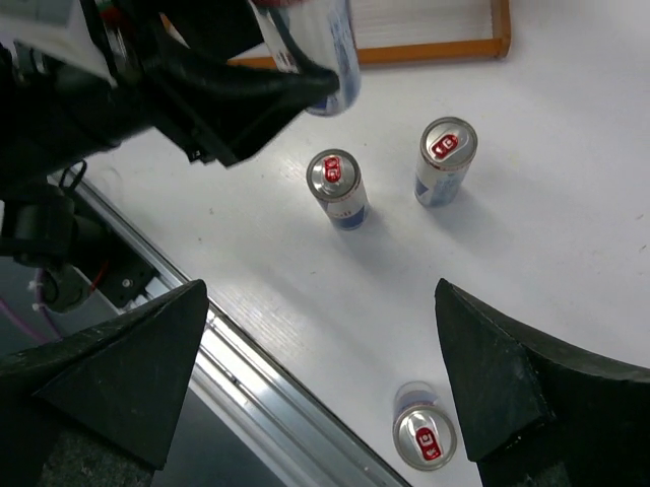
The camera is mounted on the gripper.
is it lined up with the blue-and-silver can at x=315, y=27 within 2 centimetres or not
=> Nope.
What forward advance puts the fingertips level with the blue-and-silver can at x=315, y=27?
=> 12.7 centimetres.
